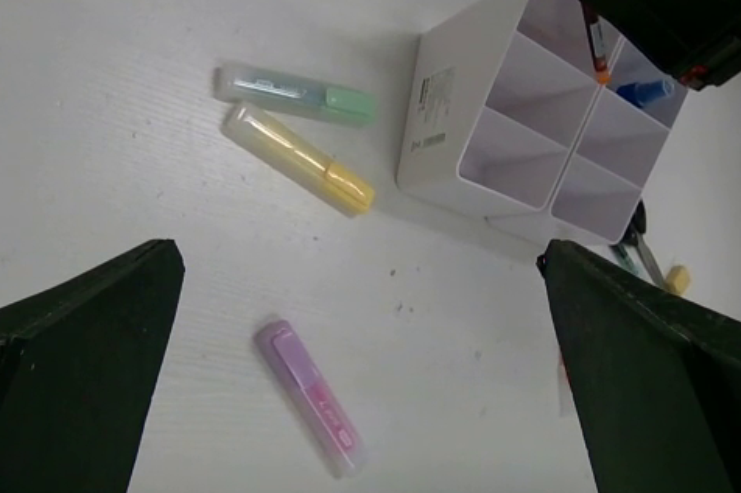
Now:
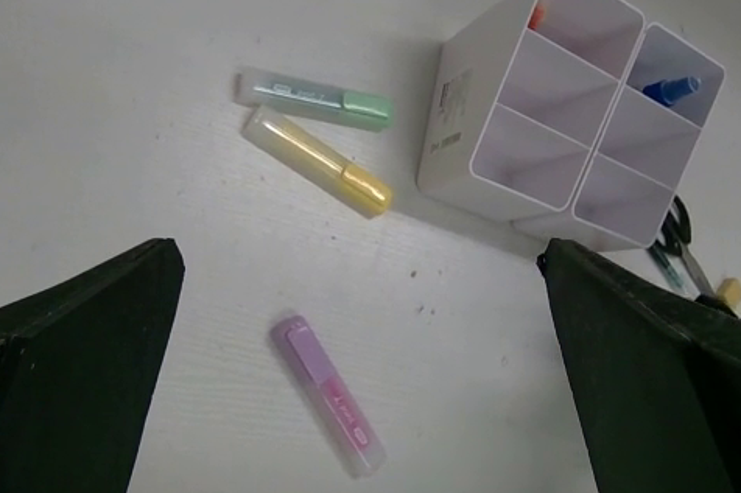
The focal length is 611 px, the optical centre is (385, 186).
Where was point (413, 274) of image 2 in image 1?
[392, 273]
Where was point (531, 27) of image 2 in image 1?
[519, 29]
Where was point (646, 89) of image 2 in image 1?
[620, 90]
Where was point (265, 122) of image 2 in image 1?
[248, 118]
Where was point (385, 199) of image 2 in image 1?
[367, 199]
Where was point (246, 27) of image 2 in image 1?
[225, 17]
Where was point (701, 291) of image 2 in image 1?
[654, 280]
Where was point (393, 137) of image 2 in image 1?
[373, 134]
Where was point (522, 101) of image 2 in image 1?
[500, 99]
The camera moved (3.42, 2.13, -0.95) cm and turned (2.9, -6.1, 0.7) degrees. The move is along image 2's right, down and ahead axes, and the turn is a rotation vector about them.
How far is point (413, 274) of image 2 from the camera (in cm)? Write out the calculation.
Same point in image 1: (392, 273)
Lens distortion: small
Without the rotation = (392, 273) rotated by (-2.9, 6.1, -0.7) degrees = (459, 305)
Disparity in x = 459 - 413 = 46 px
Pixels from centre = 459 - 385 = 74 px
Depth = (focal length * move right - pixels from centre * move ahead) / disparity = (611 * 3.42 - 74 * (-0.95)) / 46 = (2089.62 - (-70.3)) / 46 = 2159.92 / 46 = 47.0 cm
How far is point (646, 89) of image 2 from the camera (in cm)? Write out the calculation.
Same point in image 1: (620, 90)
Lens distortion: small
Without the rotation = (620, 90) rotated by (-2.9, 6.1, -0.7) degrees = (695, 114)
Disparity in x = 695 - 646 = 49 px
Pixels from centre = 695 - 385 = 310 px
Depth = (focal length * move right - pixels from centre * move ahead) / disparity = (611 * 3.42 - 310 * (-0.95)) / 49 = (2089.62 - (-294.5)) / 49 = 2384.12 / 49 = 48.7 cm
